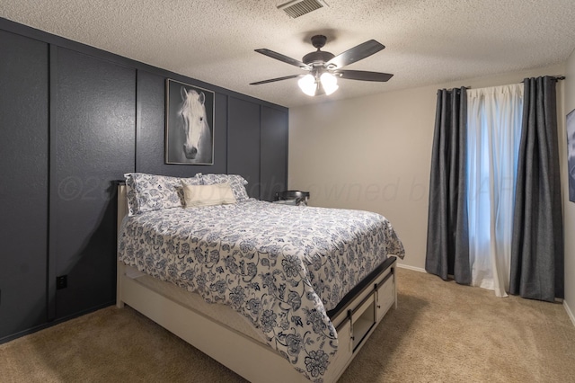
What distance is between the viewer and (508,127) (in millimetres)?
3090

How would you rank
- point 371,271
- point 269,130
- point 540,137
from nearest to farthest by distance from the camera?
point 371,271
point 540,137
point 269,130

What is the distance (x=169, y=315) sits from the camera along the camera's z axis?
7.00ft

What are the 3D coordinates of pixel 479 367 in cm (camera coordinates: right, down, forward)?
(123, 113, 187)

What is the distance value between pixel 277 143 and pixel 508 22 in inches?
127

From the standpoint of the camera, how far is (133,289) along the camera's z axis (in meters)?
2.49

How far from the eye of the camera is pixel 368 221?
7.87 ft

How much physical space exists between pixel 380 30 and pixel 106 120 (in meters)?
2.50

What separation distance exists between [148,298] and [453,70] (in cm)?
365

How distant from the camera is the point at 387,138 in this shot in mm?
3930

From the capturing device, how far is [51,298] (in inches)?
93.4

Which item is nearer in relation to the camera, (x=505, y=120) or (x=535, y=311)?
(x=535, y=311)

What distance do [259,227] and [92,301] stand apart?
1.82 meters

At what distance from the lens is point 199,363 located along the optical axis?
190 centimetres

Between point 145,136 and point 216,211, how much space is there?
3.74 ft

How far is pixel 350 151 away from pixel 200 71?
2295 mm

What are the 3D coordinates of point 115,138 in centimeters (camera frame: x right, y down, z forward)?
(-162, -50, 274)

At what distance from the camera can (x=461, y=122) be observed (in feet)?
10.8

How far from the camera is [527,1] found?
6.04ft

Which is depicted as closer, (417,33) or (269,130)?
(417,33)

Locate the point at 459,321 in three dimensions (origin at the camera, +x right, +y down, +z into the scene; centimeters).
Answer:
(145, 109, 244)

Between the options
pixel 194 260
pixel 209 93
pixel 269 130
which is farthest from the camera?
pixel 269 130
